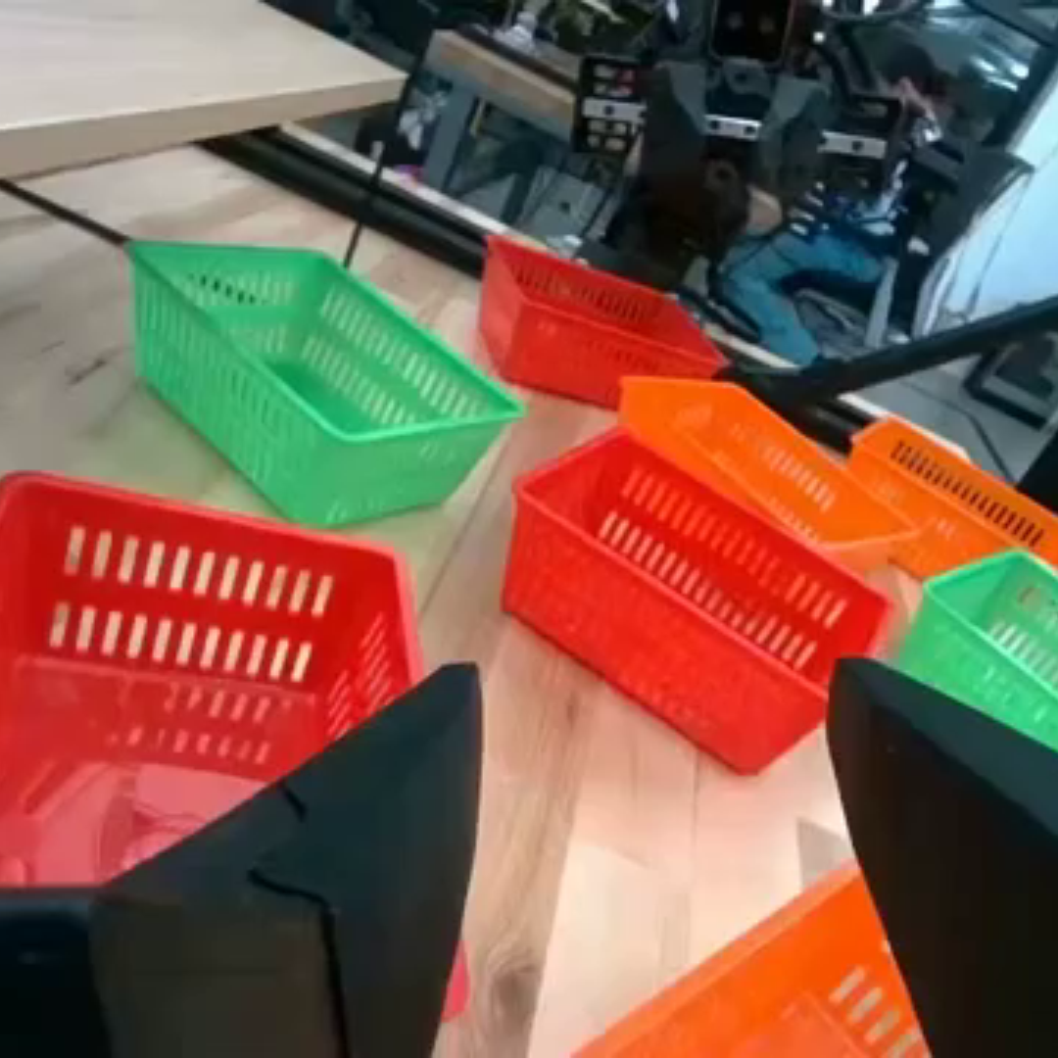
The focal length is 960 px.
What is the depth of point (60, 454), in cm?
35.9
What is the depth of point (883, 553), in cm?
57.6
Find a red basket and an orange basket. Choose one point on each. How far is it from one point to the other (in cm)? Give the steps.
Red basket: at (771, 606), depth ≈ 44.0 cm
Orange basket: at (706, 424), depth ≈ 58.1 cm
Offset across the image ≈ 10.1 cm
Depth offset = 58.1 - 44.0 = 14.1 cm
Straight-line distance = sqrt(offset across the image^2 + depth offset^2) = sqrt(10.1^2 + 14.1^2) = 17.3 cm
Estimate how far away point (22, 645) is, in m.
0.269
